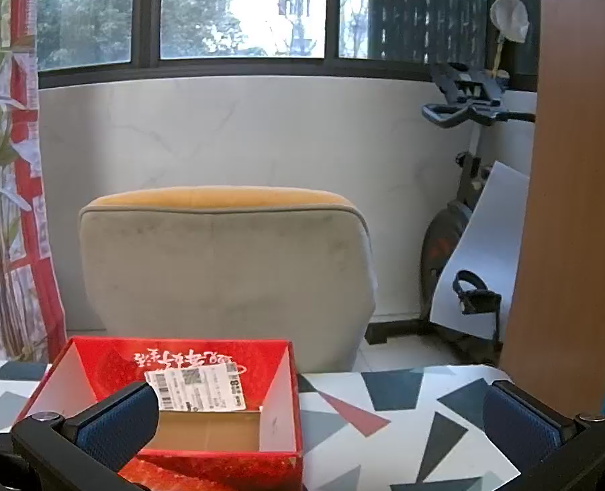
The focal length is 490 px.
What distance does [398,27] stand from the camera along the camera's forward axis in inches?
76.41

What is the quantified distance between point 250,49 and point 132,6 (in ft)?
1.69

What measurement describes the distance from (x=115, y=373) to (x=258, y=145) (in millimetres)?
1321

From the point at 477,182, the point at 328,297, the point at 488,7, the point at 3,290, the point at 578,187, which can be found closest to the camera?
the point at 578,187

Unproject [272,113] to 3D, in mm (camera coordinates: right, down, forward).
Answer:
(-111, -489, 1820)

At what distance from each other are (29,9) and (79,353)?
78.3 centimetres

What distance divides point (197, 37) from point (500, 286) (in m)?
1.44

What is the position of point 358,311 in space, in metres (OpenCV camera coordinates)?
(0.089, 0.106, 0.796)

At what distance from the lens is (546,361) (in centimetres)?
69.3

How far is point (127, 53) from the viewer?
1818mm

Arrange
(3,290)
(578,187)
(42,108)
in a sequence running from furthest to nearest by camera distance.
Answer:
(42,108)
(3,290)
(578,187)

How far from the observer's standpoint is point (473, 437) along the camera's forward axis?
2.071 feet

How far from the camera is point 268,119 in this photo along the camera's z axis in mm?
1823

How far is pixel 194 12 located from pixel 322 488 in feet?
5.92

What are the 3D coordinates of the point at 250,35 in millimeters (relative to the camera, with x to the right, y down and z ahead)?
(-211, -831, 1863)

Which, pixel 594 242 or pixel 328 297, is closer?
pixel 594 242

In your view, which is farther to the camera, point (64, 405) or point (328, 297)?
point (328, 297)

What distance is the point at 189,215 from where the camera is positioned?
632 mm

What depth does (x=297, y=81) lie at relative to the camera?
1.81m

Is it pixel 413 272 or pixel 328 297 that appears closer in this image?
pixel 328 297

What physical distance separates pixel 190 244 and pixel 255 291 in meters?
0.12

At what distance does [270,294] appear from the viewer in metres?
0.71

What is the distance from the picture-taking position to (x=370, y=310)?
0.82 meters
